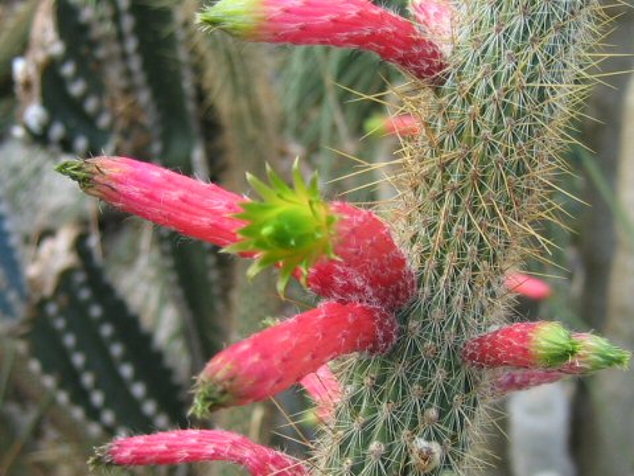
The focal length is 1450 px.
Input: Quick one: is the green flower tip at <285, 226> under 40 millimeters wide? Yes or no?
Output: yes
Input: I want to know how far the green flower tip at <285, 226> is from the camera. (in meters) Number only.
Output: 0.17
